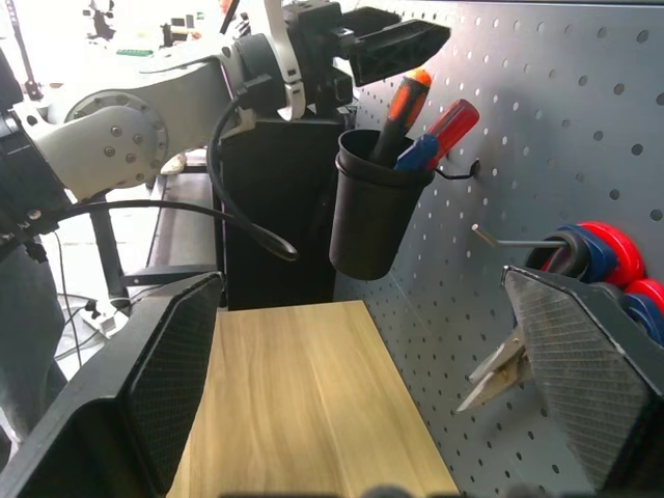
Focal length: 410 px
How far does pixel (x=608, y=128) sit from pixel (x=374, y=286) (millimeters)? Just the number. Answer: 372
Distance of pixel (x=552, y=133) from the lens (millimeters)? Just the number. Answer: 243
What distance is pixel (x=91, y=99) from the camera at (millimeters)? Just the number. Answer: 209
From the camera's point of view, is pixel (x=608, y=128) or pixel (x=374, y=286) farther away? Answer: pixel (x=374, y=286)
Give the depth of pixel (x=29, y=385) relative to the camera. Measure in millimeters. Just the number. Answer: 786
Given pixel (x=381, y=349) and pixel (x=357, y=426), return the one farther from the camera. Answer: pixel (x=381, y=349)
Could you work out the distance between pixel (x=552, y=133) and pixel (x=381, y=349) (millimeters)? Just the number. Answer: 339
Measure how far pixel (x=29, y=385) and pixel (x=91, y=99) are from each other. Measure in millimeters. Just the number. Answer: 815
